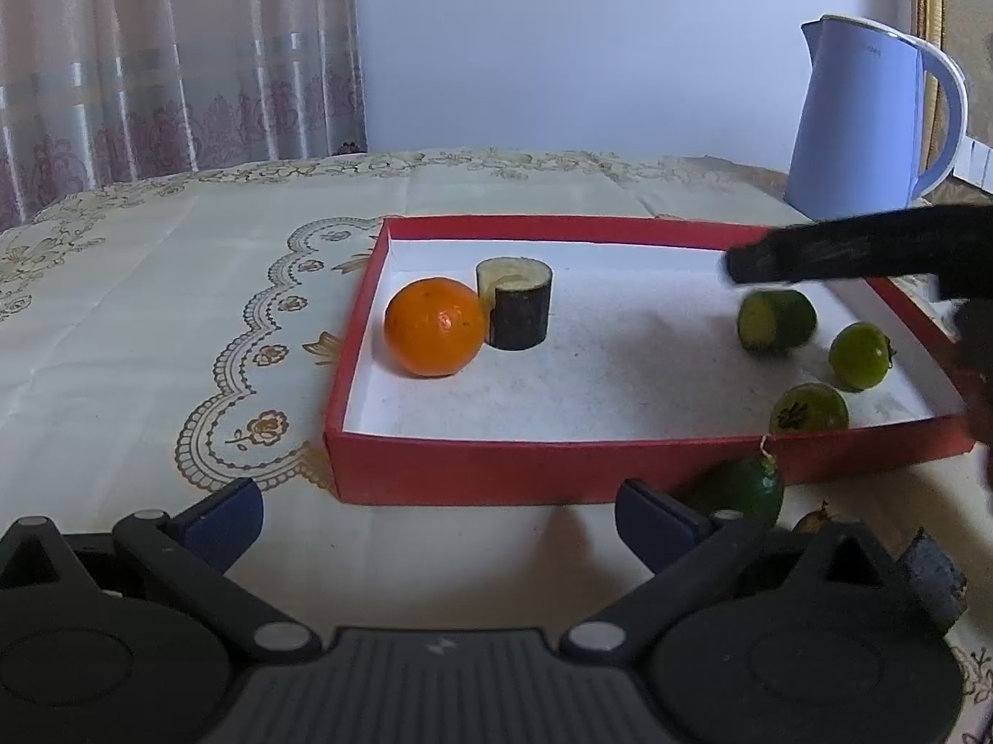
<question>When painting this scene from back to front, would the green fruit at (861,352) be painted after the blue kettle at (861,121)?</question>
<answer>yes</answer>
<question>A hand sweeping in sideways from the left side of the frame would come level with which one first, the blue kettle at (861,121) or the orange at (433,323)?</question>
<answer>the orange</answer>
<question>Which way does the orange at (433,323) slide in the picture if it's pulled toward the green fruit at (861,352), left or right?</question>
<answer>right</answer>
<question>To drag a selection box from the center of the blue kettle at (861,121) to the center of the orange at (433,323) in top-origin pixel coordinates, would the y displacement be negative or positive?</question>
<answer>positive</answer>
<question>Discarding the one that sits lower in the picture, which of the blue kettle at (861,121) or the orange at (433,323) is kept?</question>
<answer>the blue kettle</answer>
